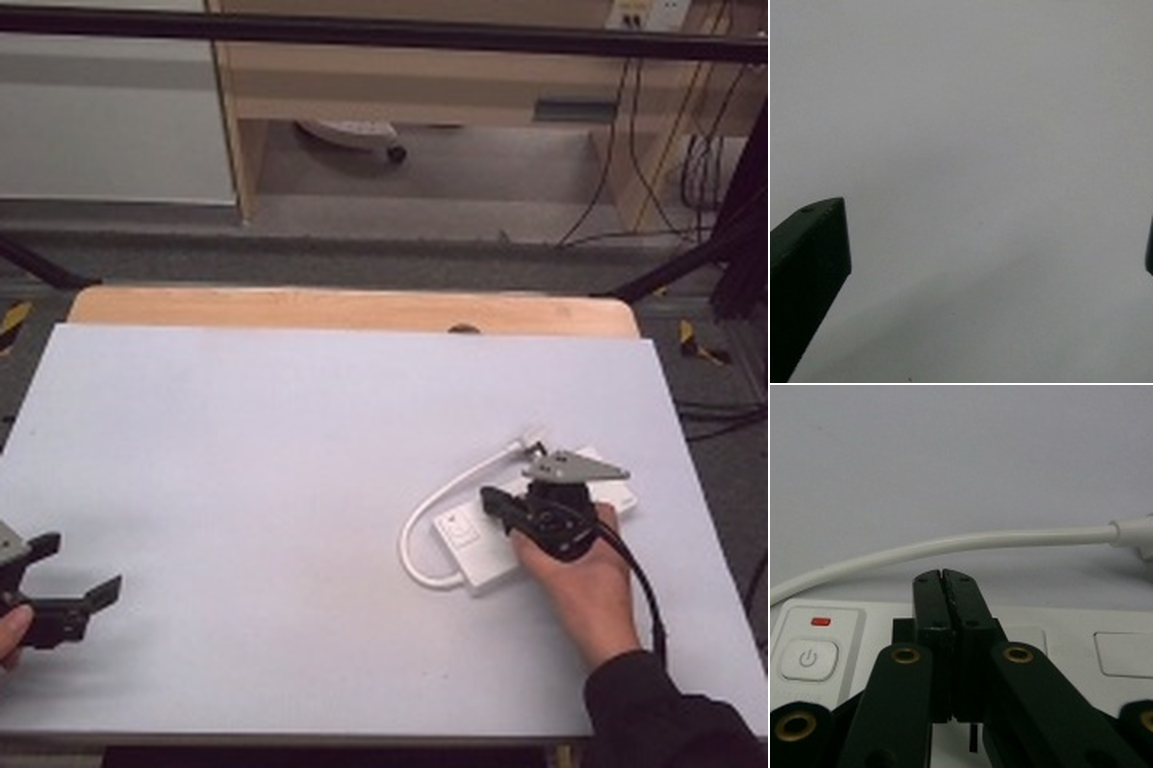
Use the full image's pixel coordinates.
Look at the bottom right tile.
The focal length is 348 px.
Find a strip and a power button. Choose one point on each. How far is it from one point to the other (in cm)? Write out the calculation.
Strip: pixel (1148, 655), depth ≈ 9.9 cm
Power button: pixel (807, 658), depth ≈ 10.8 cm
Offset across the image ≈ 10.1 cm
Depth offset = 10.8 - 9.9 = 0.9 cm
Total distance = sqrt(offset across the image^2 + depth offset^2) = sqrt(10.1^2 + 0.9^2) = 10.1 cm
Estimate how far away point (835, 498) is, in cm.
19.7
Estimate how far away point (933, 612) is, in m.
0.082
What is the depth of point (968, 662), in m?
0.074
